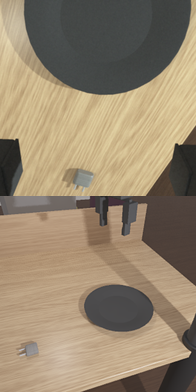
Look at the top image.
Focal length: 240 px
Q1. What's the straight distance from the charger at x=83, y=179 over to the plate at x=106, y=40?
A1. about 290 millimetres

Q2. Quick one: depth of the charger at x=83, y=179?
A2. about 504 millimetres

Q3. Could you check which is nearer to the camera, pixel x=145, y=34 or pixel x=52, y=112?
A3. pixel x=145, y=34

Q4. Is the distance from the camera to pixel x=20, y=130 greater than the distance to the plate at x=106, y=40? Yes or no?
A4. yes

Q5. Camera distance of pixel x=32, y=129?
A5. about 473 millimetres

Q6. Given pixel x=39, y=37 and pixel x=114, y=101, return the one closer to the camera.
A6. pixel x=39, y=37

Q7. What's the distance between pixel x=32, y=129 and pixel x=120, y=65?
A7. about 216 millimetres

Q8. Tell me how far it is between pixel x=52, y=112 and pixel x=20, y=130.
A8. about 79 millimetres

